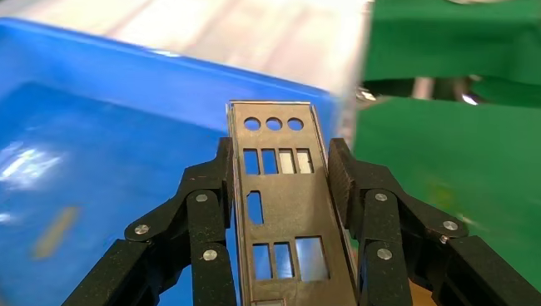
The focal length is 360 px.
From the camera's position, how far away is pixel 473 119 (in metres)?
0.75

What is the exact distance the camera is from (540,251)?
0.54 m

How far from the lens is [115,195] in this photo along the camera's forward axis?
32.1 cm

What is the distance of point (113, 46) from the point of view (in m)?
0.34

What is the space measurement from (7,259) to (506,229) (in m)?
0.64

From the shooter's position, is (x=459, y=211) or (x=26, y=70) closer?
(x=26, y=70)

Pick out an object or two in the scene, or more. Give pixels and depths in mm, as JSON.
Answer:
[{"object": "plate", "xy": [290, 212], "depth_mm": 151}]

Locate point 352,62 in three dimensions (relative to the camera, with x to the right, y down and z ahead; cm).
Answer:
(9.7, -10.7, 43.0)

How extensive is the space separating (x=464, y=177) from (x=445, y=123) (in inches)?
5.77

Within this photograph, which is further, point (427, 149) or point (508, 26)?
point (508, 26)

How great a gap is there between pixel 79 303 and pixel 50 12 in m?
0.55

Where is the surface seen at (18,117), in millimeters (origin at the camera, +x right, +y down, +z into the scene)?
(-269, -38, 373)

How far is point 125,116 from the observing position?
14.83 inches

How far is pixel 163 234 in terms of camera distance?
108 millimetres

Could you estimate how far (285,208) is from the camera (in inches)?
5.97

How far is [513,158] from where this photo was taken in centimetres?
66.9

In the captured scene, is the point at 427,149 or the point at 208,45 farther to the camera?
the point at 427,149

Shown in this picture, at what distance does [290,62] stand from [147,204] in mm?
235
